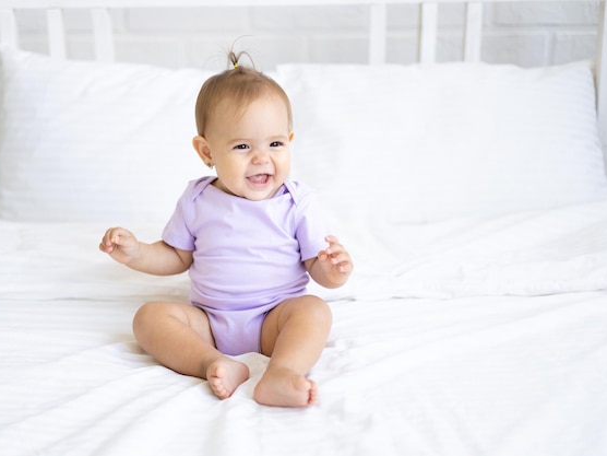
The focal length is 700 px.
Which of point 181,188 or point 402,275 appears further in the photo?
point 181,188

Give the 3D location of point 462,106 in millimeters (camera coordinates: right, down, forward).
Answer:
(333, -254, 1470)

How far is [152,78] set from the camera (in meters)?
1.51

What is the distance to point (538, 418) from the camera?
0.70 m

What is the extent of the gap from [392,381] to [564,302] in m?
0.37

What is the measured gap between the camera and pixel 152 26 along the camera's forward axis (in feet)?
5.99

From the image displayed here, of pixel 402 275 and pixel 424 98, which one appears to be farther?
pixel 424 98

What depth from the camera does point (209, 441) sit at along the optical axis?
0.67 meters

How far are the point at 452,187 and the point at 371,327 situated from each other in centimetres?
54

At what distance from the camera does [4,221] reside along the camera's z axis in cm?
136

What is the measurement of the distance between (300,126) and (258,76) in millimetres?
571

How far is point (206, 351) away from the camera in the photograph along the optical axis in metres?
0.85

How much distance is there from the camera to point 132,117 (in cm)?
144

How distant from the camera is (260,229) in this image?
0.97 metres

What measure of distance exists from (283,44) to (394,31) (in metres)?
0.30

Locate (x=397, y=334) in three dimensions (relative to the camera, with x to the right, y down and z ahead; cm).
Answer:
(13, 14, 94)

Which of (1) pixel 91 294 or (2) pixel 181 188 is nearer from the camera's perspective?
(1) pixel 91 294

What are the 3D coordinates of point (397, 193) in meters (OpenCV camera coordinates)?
(0.19, -0.07, 1.42)

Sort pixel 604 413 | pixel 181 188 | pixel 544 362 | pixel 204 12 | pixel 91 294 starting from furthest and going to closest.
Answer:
pixel 204 12
pixel 181 188
pixel 91 294
pixel 544 362
pixel 604 413

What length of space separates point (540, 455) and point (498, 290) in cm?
47

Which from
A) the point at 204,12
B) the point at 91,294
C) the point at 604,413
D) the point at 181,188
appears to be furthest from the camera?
the point at 204,12

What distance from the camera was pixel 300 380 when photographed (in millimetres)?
736

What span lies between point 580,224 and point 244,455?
2.98 feet
